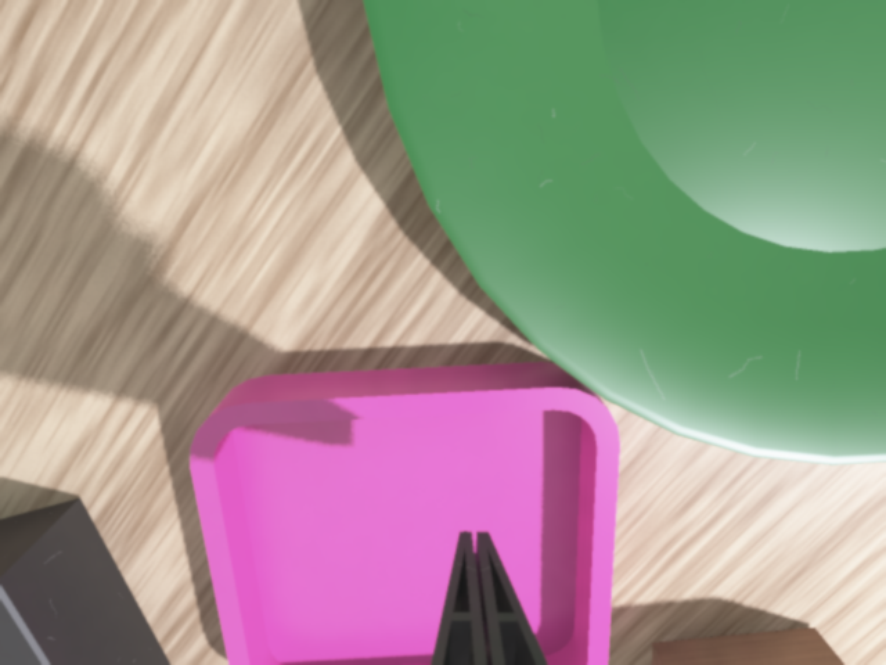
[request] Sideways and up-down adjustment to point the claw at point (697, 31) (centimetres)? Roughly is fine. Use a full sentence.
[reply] The gripper is lined up with point (697, 31) once it moves 6 cm to the right and 12 cm up.
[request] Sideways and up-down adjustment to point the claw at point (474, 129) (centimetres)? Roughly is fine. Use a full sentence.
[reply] The gripper is lined up with point (474, 129) once it moves 0 cm to the right and 10 cm up.
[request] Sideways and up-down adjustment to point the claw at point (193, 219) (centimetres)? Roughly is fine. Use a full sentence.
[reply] The gripper is lined up with point (193, 219) once it moves 7 cm to the left and 7 cm up.
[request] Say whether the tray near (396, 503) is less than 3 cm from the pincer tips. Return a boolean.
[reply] false
